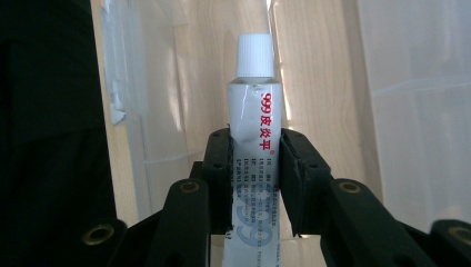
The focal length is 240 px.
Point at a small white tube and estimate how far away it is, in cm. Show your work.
Location: (252, 239)
Opposite edges: (234, 150), (278, 150)
Size in pixels = 278 - 234 = 44 px
Physical size ~ 1.7 cm
Distance = focal length * physical size / size in pixels = 240 * 1.7 / 44 = 9.3 cm
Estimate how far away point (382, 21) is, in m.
0.22
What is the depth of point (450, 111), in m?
0.22
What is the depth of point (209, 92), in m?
0.22
